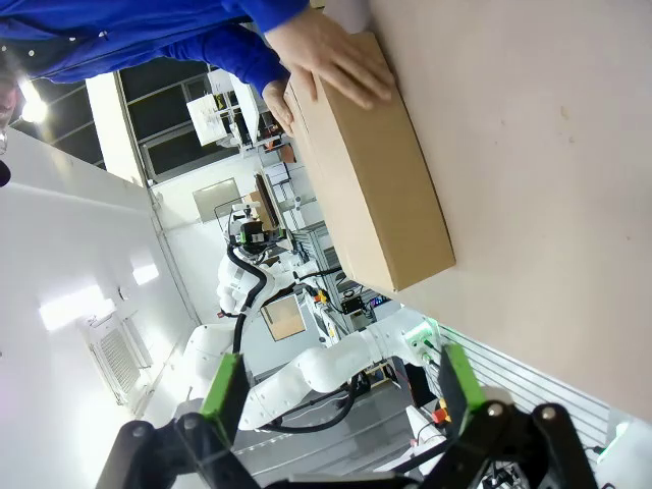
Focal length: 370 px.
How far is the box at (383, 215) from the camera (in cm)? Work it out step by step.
Real size ≈ 26.8 cm
Opposite edges: (338, 91), (409, 286)
Size in pixels = sqrt((409 - 338)^2 + (286 - 91)^2) = 208 px
Distance = focal length * real size / size in pixels = 370 * 26.8 / 208 = 47.7 cm
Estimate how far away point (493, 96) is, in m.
0.302
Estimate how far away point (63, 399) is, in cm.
178.0
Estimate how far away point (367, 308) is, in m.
2.632
